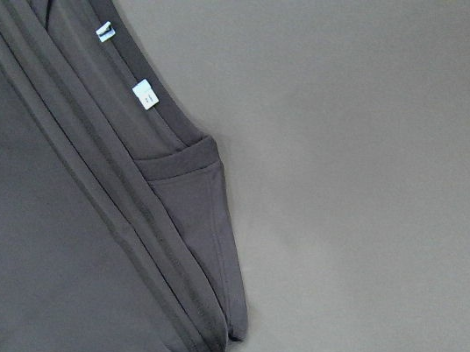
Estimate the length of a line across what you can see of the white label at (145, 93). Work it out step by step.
Actual span ≈ 2.0 cm
Edges: (138, 83), (153, 104)
Apparent span = sqrt((153 - 138)^2 + (104 - 83)^2) = 26 px
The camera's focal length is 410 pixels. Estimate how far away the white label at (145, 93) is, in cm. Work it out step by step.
Depth = focal length * actual span / apparent span = 410 * 2.0 / 26 = 31.5 cm
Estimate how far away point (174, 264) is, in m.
0.33
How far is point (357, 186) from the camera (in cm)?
27.5
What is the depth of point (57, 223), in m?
0.36
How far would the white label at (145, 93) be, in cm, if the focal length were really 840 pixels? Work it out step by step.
Depth = focal length * actual span / apparent span = 840 * 2.0 / 26 = 64.6 cm
